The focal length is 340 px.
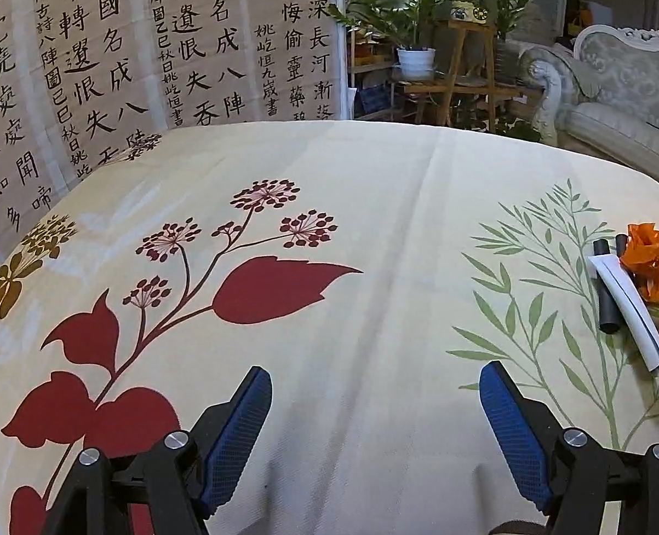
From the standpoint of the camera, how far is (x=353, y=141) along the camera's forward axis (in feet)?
1.126

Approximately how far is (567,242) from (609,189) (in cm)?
14.4

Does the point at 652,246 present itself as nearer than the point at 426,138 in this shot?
Yes

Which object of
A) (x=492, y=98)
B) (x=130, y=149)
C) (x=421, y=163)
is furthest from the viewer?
(x=492, y=98)

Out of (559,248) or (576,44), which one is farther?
(576,44)

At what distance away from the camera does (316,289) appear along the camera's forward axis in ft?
0.614

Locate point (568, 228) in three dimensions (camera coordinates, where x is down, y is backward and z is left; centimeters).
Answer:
(-3.3, -21.0, -18.2)

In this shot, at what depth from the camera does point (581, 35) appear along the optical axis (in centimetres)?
136.4

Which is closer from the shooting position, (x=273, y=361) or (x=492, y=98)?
(x=273, y=361)

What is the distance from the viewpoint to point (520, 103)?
1.994 metres

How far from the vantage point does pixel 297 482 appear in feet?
0.364

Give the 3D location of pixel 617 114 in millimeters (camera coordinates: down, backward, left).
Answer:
(-786, -1050, -1347)

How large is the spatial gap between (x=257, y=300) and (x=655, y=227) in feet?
1.145

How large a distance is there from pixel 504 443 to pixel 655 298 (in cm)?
16.6

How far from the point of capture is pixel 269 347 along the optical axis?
16.1 centimetres

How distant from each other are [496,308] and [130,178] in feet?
1.332

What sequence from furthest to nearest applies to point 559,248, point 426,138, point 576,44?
point 576,44 > point 426,138 > point 559,248

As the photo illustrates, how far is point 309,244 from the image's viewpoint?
217 mm

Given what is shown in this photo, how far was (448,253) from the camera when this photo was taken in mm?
200

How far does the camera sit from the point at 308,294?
18.4 centimetres

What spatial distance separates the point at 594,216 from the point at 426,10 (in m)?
1.224

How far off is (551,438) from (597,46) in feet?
8.140

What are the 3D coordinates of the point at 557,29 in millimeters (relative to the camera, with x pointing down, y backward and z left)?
(-3025, -2617, -2629)
